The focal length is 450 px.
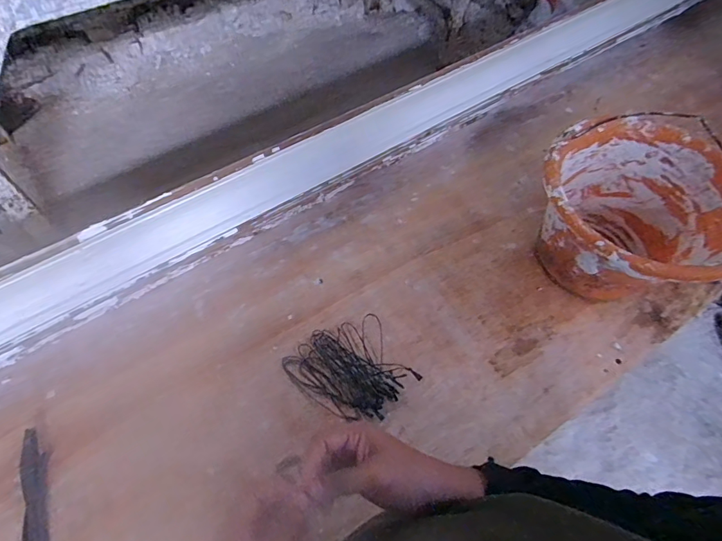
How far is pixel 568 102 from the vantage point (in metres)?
0.892

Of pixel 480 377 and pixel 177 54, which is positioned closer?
pixel 480 377

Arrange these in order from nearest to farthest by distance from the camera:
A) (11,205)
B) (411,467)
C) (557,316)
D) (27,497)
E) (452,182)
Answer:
(411,467) → (27,497) → (557,316) → (452,182) → (11,205)

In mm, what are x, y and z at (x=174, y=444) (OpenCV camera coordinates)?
(-218, 203, 506)

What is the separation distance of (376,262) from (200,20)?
2096 mm

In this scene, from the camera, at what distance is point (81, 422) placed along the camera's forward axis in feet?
1.706

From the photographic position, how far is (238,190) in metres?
0.653

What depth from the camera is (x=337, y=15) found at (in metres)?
2.402

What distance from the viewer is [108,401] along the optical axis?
53.0 centimetres

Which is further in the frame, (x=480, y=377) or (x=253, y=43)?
(x=253, y=43)

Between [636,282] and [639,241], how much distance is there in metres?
0.161

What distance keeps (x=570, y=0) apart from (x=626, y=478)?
5.777 ft

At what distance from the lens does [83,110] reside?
1.888 m

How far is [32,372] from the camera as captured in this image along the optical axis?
0.550m

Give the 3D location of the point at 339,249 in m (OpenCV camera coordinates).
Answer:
(-0.034, -0.032, 0.692)

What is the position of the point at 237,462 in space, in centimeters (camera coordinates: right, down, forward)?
(-14.3, 22.2, 50.7)

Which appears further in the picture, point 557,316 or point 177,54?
point 177,54

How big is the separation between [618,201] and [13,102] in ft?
7.511

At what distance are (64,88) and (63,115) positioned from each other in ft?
0.527

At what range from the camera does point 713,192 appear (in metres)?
0.620

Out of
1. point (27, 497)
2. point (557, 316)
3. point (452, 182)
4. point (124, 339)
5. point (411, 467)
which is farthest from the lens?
point (452, 182)

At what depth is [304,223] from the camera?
708 millimetres

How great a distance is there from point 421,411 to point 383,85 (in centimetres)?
197.6
